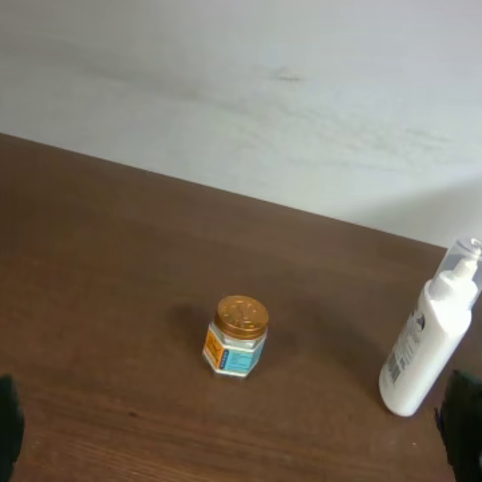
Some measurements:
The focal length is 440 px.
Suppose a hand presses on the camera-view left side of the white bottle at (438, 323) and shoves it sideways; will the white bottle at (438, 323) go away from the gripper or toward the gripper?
away from the gripper

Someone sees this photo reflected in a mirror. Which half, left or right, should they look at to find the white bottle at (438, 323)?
left

